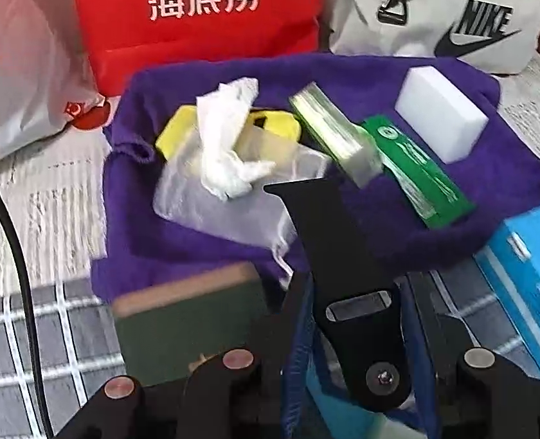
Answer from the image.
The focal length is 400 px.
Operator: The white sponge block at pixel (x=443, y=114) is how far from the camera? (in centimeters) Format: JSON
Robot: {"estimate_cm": 30.5}
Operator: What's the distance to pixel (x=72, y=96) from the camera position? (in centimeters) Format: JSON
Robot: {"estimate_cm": 33.7}
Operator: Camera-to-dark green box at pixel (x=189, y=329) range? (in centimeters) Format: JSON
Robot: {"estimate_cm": 17.9}
